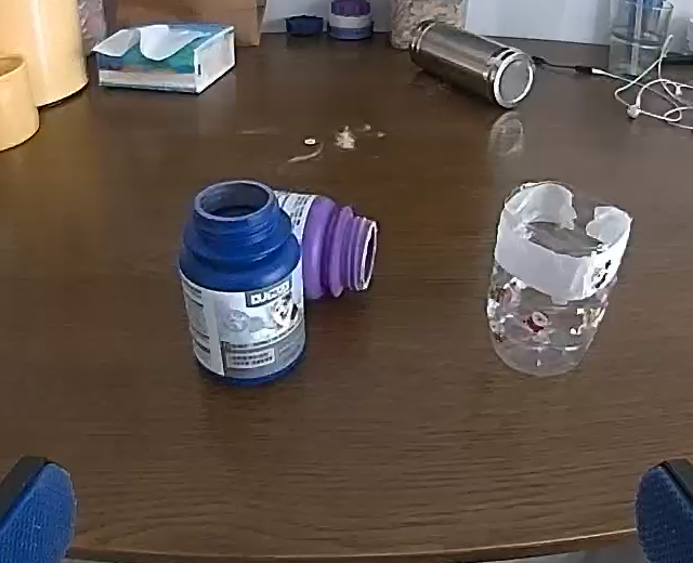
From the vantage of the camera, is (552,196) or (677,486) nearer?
(677,486)

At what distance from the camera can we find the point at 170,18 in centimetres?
82.0

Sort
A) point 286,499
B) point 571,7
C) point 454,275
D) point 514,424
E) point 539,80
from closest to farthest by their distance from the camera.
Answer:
point 286,499, point 514,424, point 454,275, point 539,80, point 571,7

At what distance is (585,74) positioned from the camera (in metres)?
0.80

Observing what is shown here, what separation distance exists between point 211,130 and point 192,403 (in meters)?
0.35

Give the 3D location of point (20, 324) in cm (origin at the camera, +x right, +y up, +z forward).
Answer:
(-20.9, -2.8, 39.3)

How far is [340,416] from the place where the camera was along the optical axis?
34.2cm

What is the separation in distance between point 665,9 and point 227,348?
2.558ft

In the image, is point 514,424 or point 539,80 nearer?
point 514,424

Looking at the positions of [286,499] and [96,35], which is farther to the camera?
[96,35]

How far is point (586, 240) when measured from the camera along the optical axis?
0.32m

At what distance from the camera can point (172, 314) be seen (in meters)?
0.41

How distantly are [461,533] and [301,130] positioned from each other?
0.43 m

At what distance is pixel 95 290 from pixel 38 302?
40 millimetres

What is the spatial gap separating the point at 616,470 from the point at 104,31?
83.3cm

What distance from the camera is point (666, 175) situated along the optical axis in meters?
0.57

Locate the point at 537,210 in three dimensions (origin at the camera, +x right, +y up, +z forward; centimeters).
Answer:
(10.1, 3.7, 34.2)

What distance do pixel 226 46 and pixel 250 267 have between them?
50.2 centimetres

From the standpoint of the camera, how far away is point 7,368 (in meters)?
0.36

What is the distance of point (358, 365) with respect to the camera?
1.226ft

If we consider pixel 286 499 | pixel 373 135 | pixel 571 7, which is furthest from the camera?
pixel 571 7

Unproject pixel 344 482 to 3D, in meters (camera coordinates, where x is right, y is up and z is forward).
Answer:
(-0.001, -0.096, 0.309)

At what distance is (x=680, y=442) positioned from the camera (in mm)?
325
